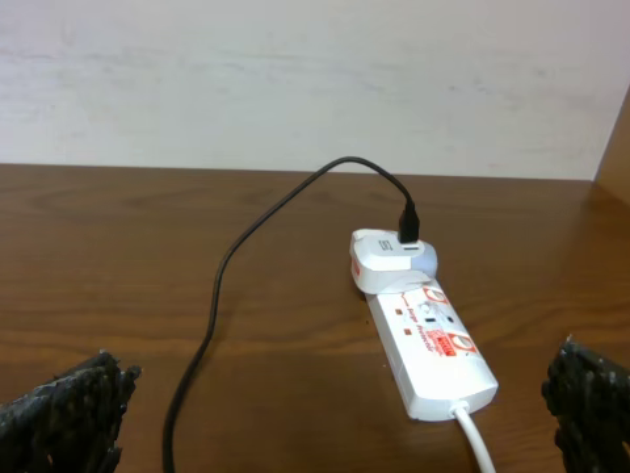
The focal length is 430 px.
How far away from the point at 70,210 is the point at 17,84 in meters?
0.182

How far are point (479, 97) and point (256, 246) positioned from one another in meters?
0.384

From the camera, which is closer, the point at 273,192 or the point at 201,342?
the point at 201,342

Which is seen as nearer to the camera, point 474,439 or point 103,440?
point 103,440

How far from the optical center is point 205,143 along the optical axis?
0.580 metres

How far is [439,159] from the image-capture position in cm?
63.0

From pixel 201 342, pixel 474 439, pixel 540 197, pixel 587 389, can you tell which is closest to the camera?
pixel 587 389

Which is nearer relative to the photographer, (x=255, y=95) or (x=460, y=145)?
(x=255, y=95)

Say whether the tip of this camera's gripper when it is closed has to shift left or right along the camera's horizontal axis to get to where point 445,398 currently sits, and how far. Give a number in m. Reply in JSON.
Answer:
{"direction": "right", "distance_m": 0.081}

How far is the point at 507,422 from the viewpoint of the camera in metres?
0.281

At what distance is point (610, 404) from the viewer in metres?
0.072

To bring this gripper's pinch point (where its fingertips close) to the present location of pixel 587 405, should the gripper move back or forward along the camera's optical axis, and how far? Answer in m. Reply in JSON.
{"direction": "back", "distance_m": 0.020}

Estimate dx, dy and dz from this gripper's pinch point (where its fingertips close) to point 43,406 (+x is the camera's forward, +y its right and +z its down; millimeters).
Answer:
(-21, -48, -5)

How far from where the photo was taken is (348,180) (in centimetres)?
59.9

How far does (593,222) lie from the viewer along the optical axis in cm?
54.3

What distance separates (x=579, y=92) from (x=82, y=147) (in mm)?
692

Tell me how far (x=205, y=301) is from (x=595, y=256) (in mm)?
425

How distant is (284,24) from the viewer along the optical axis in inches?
20.23

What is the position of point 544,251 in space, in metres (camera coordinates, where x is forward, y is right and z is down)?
(0.472, 0.258, 0.017)

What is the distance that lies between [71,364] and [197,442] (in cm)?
11.3

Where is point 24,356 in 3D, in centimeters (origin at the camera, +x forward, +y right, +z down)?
(30.1, -20.3, 8.4)

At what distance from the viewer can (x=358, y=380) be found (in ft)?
0.987

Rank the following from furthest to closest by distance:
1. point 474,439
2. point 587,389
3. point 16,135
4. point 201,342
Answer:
point 16,135, point 201,342, point 474,439, point 587,389

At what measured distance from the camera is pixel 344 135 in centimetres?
59.6

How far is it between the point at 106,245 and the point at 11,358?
14.6 cm

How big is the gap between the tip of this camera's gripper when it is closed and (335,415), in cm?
19.8

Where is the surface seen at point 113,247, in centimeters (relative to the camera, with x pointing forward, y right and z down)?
(42.0, -19.7, 1.1)
